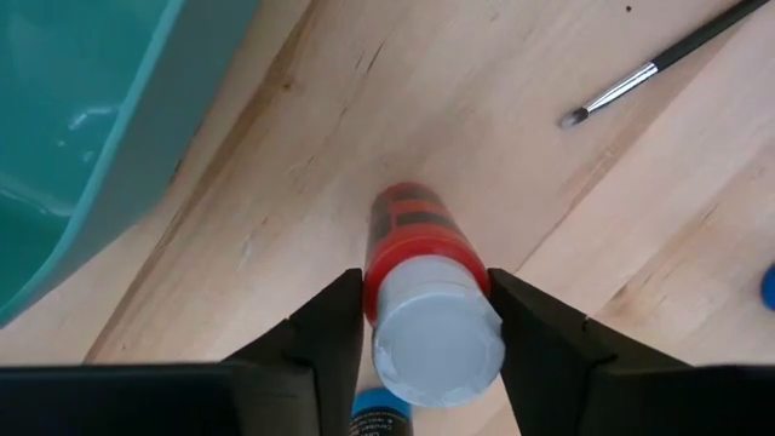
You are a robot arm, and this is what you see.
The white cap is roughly 2.5 centimetres across.
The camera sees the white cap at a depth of 7.9 centimetres.
